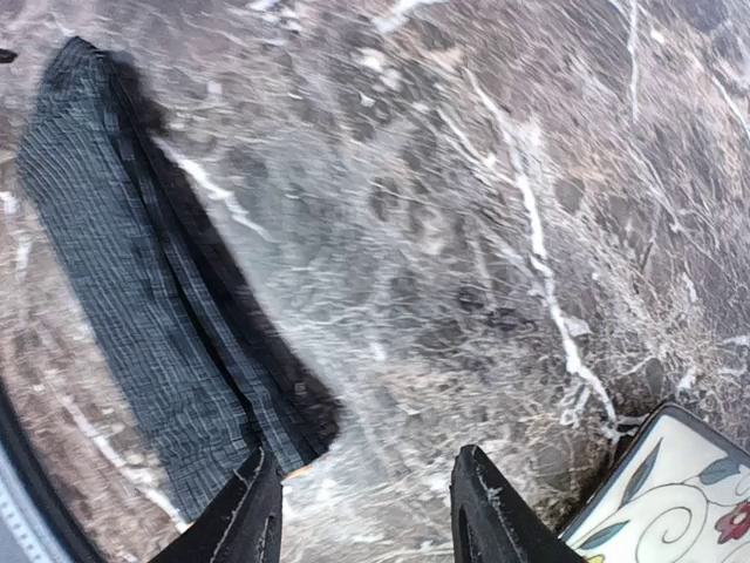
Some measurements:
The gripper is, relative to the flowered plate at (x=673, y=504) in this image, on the left.
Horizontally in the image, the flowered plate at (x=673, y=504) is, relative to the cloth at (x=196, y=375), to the right.
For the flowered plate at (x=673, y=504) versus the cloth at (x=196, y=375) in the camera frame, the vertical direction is down.
